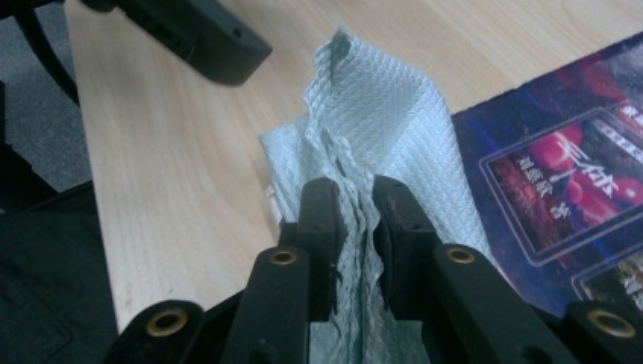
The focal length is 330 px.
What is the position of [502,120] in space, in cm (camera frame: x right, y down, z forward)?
(7.4, -2.5, 13.3)

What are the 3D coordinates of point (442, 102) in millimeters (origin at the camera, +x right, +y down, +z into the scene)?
(43, -29, 118)

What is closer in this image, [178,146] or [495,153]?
[495,153]

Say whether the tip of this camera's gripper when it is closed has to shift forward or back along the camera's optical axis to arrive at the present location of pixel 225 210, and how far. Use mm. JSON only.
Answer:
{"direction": "forward", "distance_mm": 22}

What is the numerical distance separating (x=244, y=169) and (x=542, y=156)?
0.118m

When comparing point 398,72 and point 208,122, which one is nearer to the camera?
point 398,72

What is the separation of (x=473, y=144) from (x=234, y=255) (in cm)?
10.2

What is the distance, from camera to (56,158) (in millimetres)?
776

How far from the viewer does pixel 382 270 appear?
82mm

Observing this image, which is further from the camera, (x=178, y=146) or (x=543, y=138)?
(x=178, y=146)

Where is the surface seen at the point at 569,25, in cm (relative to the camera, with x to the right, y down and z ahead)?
(12.5, -7.9, 16.5)

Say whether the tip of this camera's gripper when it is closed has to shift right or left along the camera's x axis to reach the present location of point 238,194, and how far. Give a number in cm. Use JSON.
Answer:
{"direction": "left", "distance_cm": 4.3}

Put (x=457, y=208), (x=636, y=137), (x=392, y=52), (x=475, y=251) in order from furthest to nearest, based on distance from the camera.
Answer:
(x=392, y=52) > (x=636, y=137) > (x=457, y=208) > (x=475, y=251)

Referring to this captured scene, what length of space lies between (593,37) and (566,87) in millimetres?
50

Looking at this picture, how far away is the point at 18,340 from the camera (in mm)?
183

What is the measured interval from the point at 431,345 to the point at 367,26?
0.526 feet

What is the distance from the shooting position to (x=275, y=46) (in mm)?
175

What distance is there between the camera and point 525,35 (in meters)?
0.164

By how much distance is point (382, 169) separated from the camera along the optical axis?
0.103 m

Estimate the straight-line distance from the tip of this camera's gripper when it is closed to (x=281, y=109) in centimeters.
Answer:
6.5

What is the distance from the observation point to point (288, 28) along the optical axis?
0.181 metres

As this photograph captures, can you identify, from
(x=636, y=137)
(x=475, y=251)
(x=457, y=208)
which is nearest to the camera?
(x=475, y=251)

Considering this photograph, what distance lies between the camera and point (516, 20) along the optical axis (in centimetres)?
16.9

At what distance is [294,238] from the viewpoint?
0.253 feet

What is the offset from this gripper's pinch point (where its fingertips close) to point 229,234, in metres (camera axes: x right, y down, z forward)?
(-0.044, 0.014, 0.017)

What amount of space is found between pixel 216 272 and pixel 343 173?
63 millimetres
